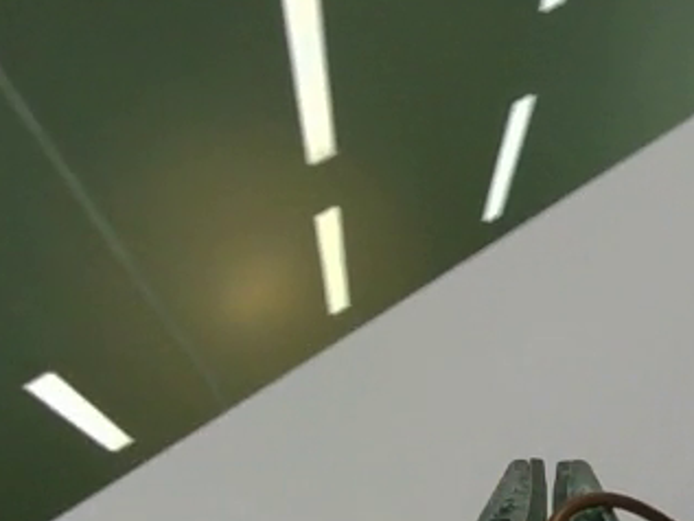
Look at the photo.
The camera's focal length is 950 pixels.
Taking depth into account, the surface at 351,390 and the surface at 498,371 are 11.6 cm apart.
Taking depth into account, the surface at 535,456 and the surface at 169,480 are 27.3 cm apart.
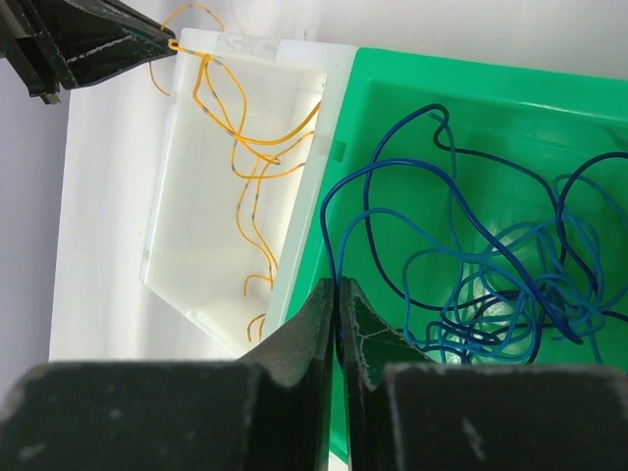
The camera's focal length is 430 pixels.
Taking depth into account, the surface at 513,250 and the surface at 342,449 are 14.0 cm apart.
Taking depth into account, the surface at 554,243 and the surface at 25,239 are 66.0 cm apart.
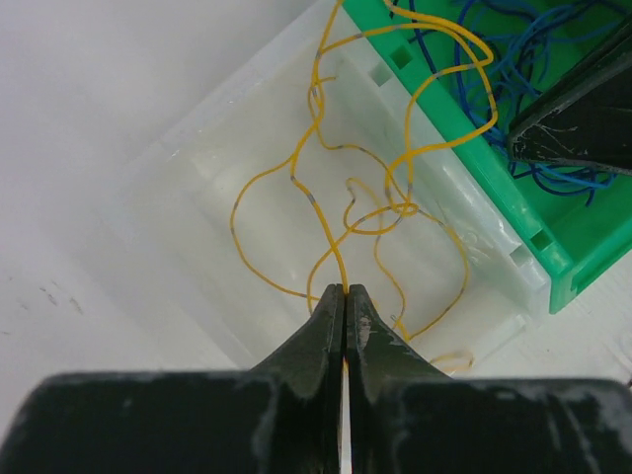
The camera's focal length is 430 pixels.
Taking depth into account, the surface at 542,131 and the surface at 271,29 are 15.4 cm apart.
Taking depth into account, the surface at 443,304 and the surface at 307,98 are 13.8 cm apart.
